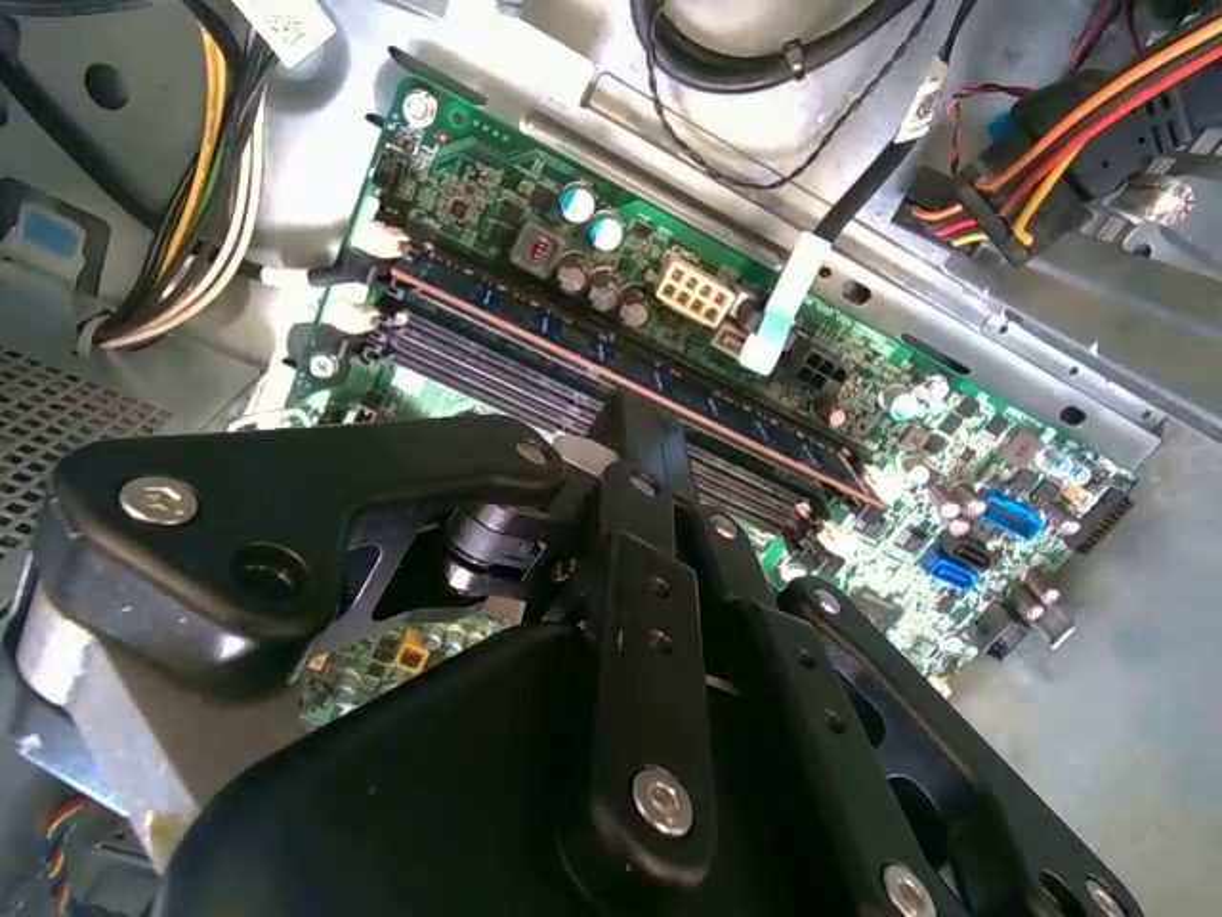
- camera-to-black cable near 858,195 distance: 18.0 cm
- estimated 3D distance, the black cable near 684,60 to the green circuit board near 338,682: 21.9 cm
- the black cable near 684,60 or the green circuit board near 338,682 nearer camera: the black cable
